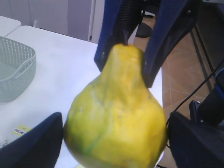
Tell me which of the spot at <154, 158> and the brown tiled floor at <182, 70> is more distant from the lens. Answer in JSON. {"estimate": "brown tiled floor at <182, 70>"}
How far is the spot at <23, 87> away from the brown tiled floor at <182, 70>, in millimetres? Answer in JSON. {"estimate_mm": 1681}
Work out which of the spot at <163, 11> and the spot at <23, 87> is closer to the camera. Answer in JSON. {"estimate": "spot at <163, 11>"}
Where along the depth axis is the spot at <2, 72>, counting from the camera, in millimetres? Answer in JSON. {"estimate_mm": 512}
How far into the scene is the spot at <118, 100>, counting from the camera, in millimetres? Answer in JSON. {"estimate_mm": 97}
Is the separation between the spot at <37, 106> and the camera under 200 millimeters? Answer in JSON. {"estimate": false}
What's the distance between the spot at <154, 158> and the spot at <2, 72>, in millimetres? Answer in JSON. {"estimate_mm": 545}
distance from camera to the spot at <207, 43>, in millimetres? Answer in JSON. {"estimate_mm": 2251}
